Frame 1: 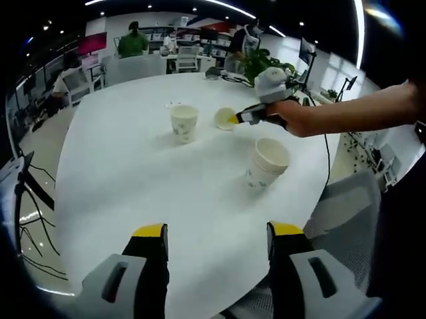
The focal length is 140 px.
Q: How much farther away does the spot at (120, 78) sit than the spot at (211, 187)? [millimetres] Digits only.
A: 391
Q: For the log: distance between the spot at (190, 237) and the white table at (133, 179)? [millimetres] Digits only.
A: 174
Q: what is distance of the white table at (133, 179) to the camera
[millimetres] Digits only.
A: 271
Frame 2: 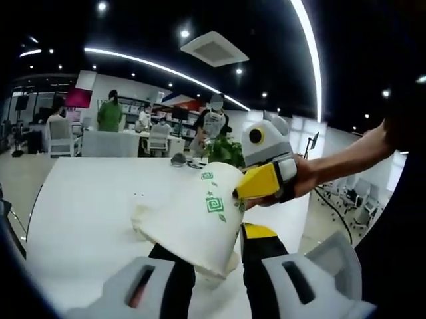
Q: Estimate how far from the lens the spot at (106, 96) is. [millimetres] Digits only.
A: 2768
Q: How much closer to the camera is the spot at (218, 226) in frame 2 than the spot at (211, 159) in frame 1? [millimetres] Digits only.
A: 271
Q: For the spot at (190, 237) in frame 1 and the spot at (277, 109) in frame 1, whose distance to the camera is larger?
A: spot at (277, 109) in frame 1
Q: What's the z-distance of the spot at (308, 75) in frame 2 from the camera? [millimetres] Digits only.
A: 2303
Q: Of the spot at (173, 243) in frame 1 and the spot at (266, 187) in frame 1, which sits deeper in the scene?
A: spot at (266, 187) in frame 1
